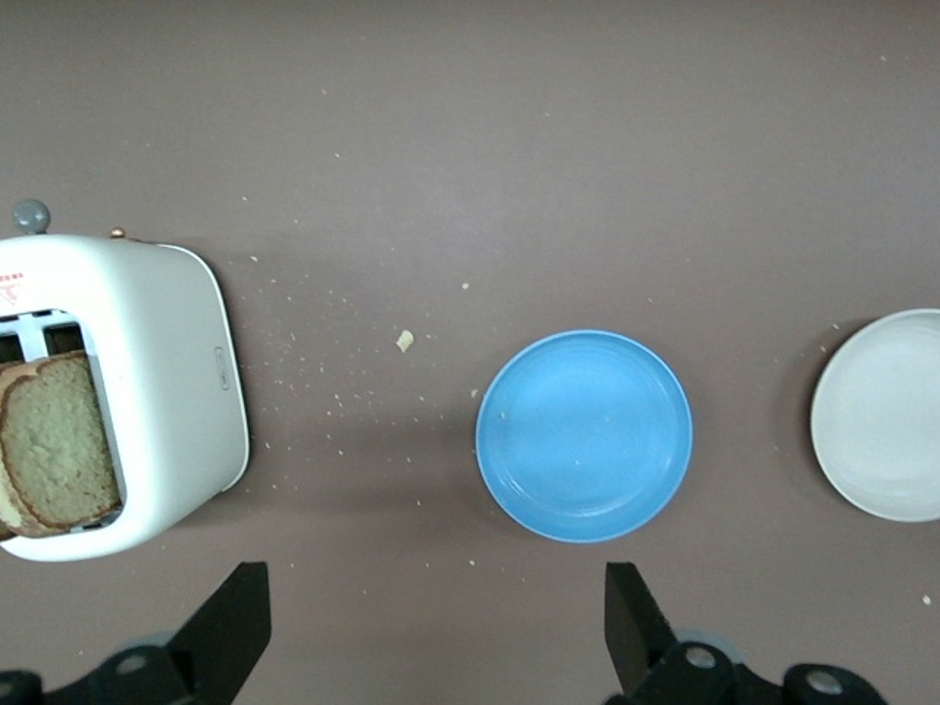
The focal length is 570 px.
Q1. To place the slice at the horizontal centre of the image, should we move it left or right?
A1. right

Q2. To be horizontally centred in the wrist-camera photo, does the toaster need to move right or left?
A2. right

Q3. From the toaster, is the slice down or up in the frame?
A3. down

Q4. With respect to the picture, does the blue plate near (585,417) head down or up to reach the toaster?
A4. up

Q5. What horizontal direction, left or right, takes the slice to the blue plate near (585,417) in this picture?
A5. right

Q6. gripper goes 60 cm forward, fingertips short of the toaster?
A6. no

